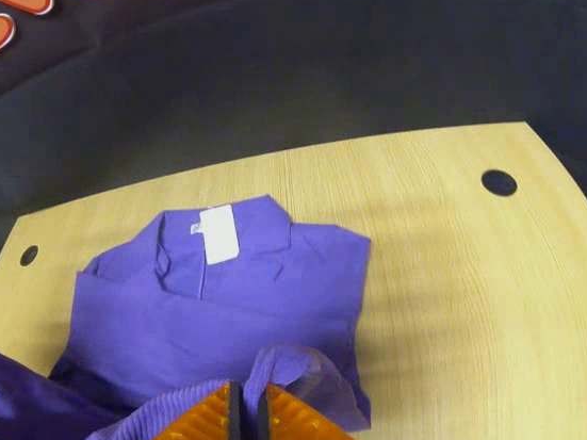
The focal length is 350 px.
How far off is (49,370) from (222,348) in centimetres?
29.2

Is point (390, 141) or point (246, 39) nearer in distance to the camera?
point (246, 39)

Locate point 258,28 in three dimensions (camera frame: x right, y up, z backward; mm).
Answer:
(-29, 251, -334)

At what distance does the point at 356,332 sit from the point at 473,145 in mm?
391

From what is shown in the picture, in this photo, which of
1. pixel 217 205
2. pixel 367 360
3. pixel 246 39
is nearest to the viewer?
pixel 367 360

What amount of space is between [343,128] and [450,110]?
0.181 m

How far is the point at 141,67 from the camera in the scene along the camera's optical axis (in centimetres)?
35.6

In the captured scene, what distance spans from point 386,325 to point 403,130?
35.8 centimetres

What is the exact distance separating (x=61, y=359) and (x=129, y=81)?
17.04 inches

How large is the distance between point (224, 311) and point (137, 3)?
407 mm

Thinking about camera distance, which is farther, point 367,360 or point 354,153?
point 354,153

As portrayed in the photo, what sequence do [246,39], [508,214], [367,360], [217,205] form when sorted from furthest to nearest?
[217,205]
[508,214]
[246,39]
[367,360]

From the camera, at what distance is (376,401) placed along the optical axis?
0.278 meters

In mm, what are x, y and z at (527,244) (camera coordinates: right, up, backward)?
(303, -27, -360)

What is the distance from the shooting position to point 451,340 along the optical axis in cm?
30.6

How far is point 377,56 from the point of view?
38.6cm

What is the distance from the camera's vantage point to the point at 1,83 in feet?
0.995

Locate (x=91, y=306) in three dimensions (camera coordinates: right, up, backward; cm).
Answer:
(-26.9, -13.0, -38.4)

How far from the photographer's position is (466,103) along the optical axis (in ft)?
1.529

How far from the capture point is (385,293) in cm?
35.9

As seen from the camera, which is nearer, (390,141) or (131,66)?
(131,66)

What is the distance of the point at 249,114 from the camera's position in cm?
46.8

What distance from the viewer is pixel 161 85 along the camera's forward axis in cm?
39.1
